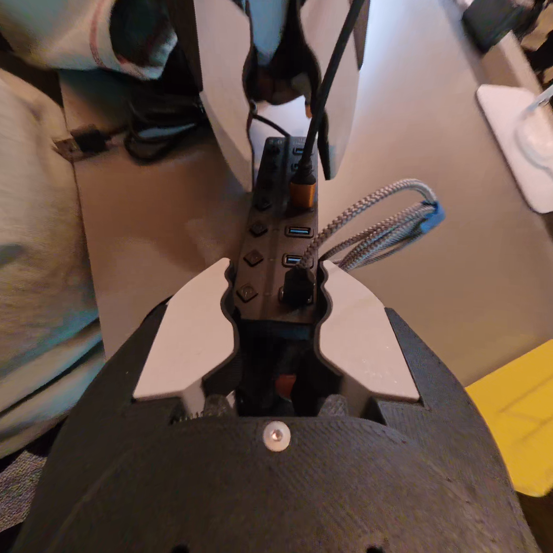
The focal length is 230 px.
**Question:** Could you estimate how far the hub seen at [269, 239] is from the camera?
**Answer:** 138 mm.

**Question:** need distance the spot at pixel [504, 112] to the hub seen at [269, 239]
**Answer:** 504 mm.

**Question:** Which has the lower depth value, the spot at pixel [151, 78] or the spot at pixel [504, 112]?
**Answer:** The spot at pixel [151, 78].

**Question:** The spot at pixel [2, 505] or the spot at pixel [134, 56]: which one is nearer the camera?
**Answer:** The spot at pixel [134, 56].

**Question:** distance camera the spot at pixel [280, 176]
**Answer:** 163 mm.

